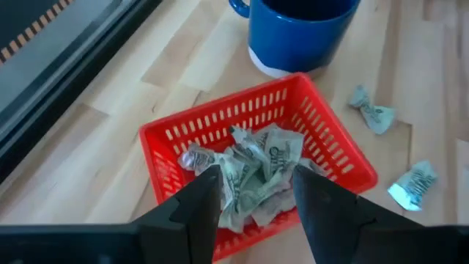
- How much more must the gripper move forward for its fingers to be level with the mug?
- 13.2 cm
- If the gripper moves 20 cm in the direction it points, is it still short of the basket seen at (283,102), or not?
- nope
- up or down, tool frame, gripper line to the mug, how far
- up: 7.3 cm
- I'm aiming for the mug: left or right from here?
- right
- how much left or right till im lined up with the basket
- right: 3.6 cm
